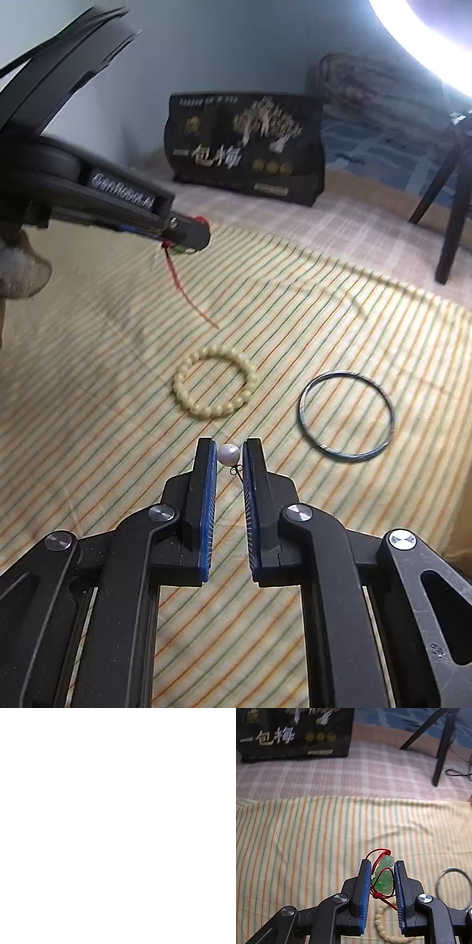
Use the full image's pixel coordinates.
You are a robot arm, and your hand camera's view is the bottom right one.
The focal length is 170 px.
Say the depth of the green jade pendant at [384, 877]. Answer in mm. That's 115 millimeters.
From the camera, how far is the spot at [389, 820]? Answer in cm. It's roughly 25.5 centimeters from the lens.
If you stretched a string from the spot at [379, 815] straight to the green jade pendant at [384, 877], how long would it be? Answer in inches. Somewhere around 6.0 inches.
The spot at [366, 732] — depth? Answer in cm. About 38.8 centimeters.
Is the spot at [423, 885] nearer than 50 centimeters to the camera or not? yes
